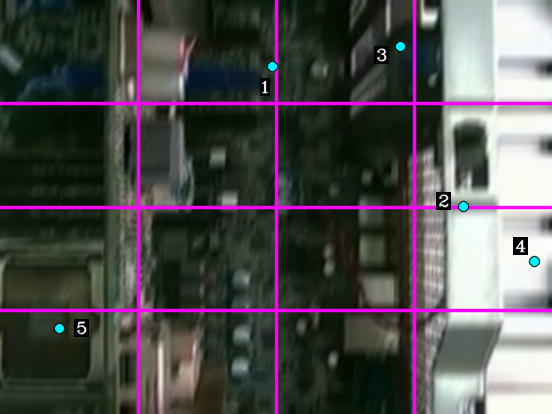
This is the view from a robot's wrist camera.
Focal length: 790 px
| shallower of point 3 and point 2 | point 2 |
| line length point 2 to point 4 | 0.191 meters |
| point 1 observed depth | 0.383 meters |
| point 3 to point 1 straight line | 0.116 meters |
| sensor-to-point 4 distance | 0.408 meters |
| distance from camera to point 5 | 0.369 meters |
